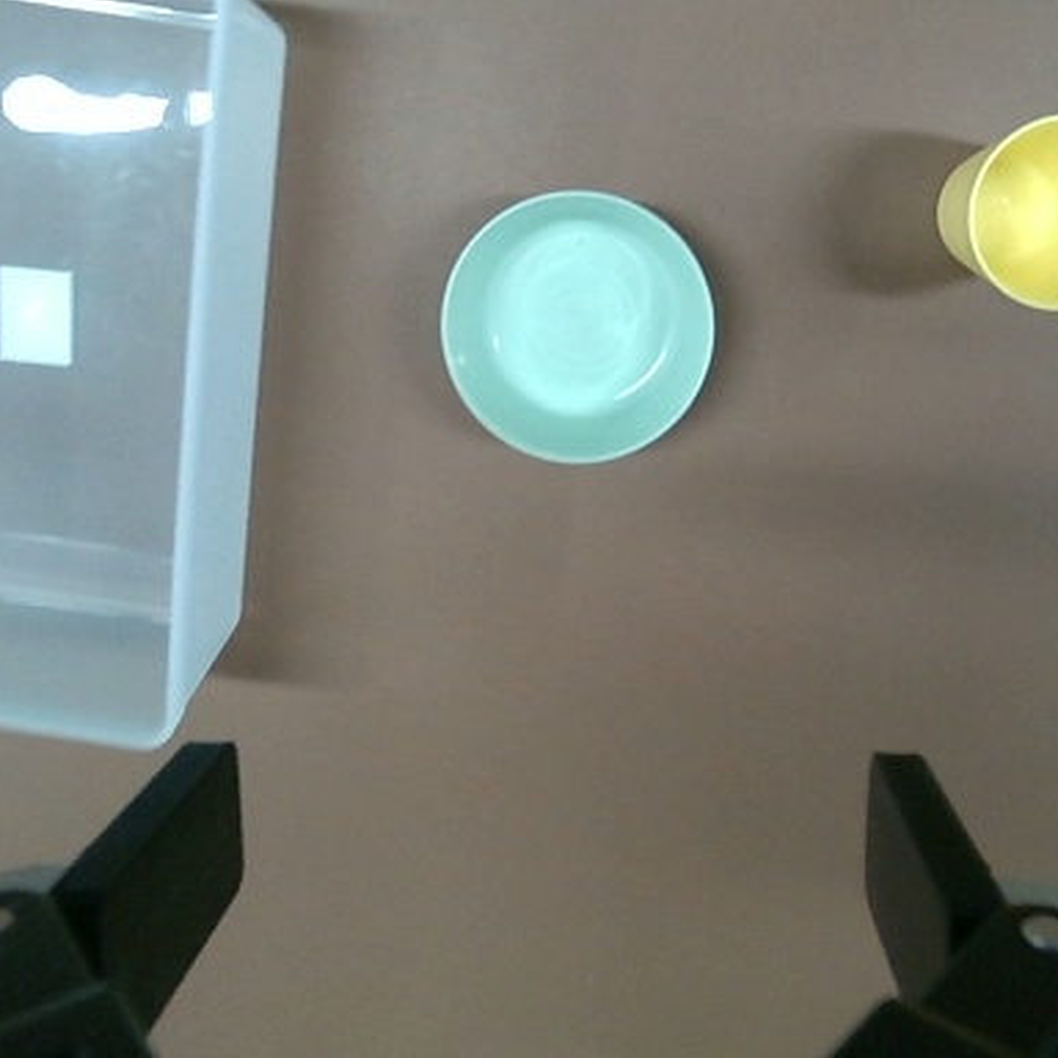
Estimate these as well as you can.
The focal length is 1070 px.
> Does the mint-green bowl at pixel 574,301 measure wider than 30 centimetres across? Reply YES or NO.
NO
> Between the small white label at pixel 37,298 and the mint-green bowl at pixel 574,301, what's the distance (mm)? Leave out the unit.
260
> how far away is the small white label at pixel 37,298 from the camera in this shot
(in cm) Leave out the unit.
51.3
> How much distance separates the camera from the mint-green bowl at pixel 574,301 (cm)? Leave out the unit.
51.0
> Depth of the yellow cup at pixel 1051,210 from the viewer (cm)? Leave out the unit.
49.2
